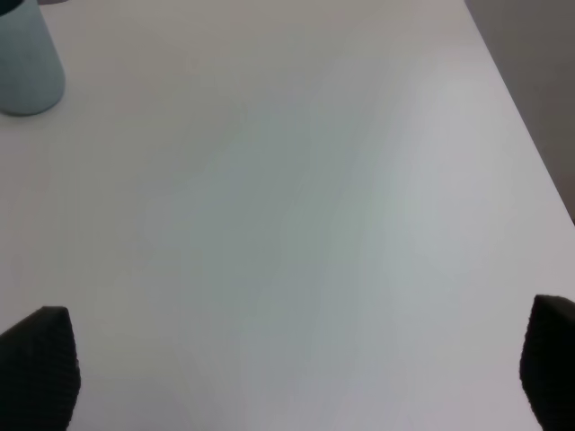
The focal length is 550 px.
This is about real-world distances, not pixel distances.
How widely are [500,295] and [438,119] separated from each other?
0.19 meters

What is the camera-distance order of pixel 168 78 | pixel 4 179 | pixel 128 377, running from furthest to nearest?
pixel 168 78, pixel 4 179, pixel 128 377

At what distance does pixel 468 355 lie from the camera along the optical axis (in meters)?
0.38

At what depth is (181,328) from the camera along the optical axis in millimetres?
374

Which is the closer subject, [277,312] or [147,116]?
[277,312]

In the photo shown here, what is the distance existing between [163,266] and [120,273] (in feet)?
0.10

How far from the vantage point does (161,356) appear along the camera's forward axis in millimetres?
361

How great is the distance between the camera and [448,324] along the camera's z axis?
1.283 feet

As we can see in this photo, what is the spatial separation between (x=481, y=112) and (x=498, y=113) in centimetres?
1.7

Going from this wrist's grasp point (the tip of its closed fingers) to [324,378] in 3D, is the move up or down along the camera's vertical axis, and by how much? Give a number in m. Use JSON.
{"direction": "down", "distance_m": 0.076}

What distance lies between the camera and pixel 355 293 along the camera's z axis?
401 millimetres

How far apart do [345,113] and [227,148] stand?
4.79 inches

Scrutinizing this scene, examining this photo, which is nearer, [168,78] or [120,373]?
[120,373]

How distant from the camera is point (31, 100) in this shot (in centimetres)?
48.0

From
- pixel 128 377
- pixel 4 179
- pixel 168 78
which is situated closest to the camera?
pixel 128 377

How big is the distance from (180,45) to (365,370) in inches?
15.14

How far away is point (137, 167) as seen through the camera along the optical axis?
0.46m

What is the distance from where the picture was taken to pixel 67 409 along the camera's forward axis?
114mm

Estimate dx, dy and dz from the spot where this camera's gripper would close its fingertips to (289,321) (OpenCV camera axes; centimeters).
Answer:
(-0.2, 4.4, 26.3)

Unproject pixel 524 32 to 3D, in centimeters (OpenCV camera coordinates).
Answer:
(34.0, -26.6, 80.2)

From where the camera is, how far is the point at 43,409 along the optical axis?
10.3 centimetres

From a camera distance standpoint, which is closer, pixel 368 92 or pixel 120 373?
pixel 120 373

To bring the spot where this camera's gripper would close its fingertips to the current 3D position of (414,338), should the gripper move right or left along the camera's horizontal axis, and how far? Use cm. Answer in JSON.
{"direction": "right", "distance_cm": 8.5}

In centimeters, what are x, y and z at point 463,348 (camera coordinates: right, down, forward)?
(12.0, 9.2, 38.0)

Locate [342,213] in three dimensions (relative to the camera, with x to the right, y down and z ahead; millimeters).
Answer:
(44, -2, 447)

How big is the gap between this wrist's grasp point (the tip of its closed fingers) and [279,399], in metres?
0.24

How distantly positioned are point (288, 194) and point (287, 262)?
0.07m
